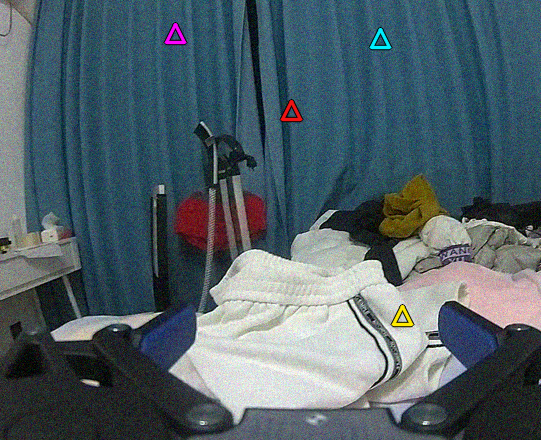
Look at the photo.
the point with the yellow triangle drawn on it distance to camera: 41 cm
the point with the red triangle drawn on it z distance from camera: 162 cm
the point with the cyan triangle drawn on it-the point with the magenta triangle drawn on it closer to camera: The point with the cyan triangle drawn on it
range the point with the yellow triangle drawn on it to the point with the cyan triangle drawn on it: 142 cm
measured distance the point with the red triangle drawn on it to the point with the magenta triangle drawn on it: 75 cm
